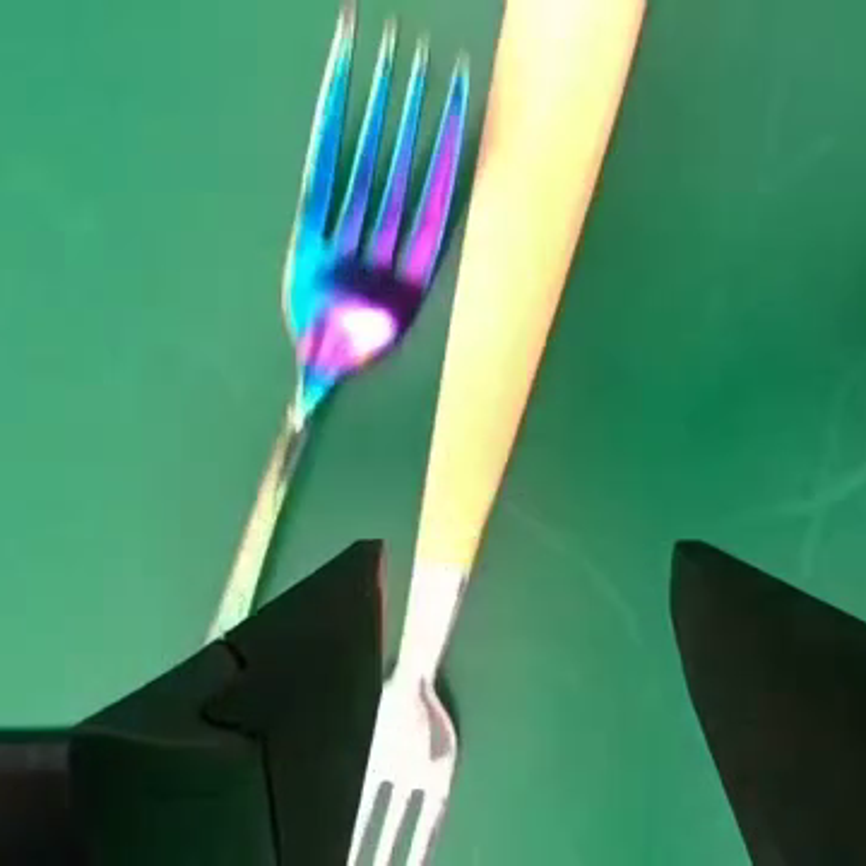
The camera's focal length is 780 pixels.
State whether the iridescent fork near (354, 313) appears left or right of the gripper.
Left.
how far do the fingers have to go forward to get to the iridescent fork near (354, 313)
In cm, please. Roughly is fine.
Close to 4 cm.
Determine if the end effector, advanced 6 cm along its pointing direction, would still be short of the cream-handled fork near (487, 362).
no
